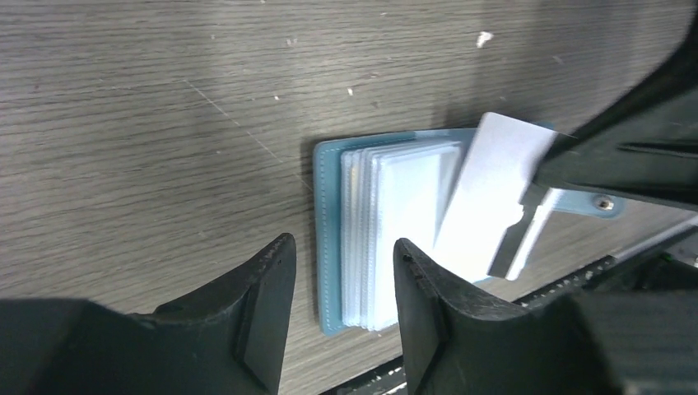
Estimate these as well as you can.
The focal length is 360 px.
Measure the surface at (373, 44) to the surface at (76, 137), straight line. [millimeters]
Answer:
122 millimetres
Tell me the distance from the camera to the surface at (133, 174). [millimeters]
Answer:
133 millimetres
Which is nearer in depth, the surface at (280, 257) or the surface at (373, 44)?
Answer:
the surface at (280, 257)
Of the surface at (177, 281) and the surface at (76, 137), is the latter farther from the camera? Yes or no?
Answer:
no
distance camera the surface at (604, 203)
[millimeters]
Answer:
189 millimetres
Guess how far the surface at (509, 37) is from the lens. [millimeters]
Answer:
193 millimetres
